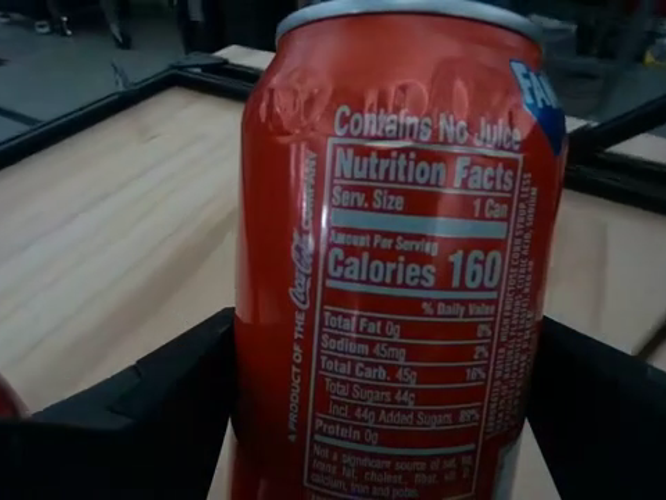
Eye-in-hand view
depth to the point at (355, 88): 7.0 cm
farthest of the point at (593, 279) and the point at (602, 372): the point at (593, 279)
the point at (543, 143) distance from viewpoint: 7.2 cm
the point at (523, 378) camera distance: 8.0 cm
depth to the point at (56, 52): 312.2 cm
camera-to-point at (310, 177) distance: 7.1 cm
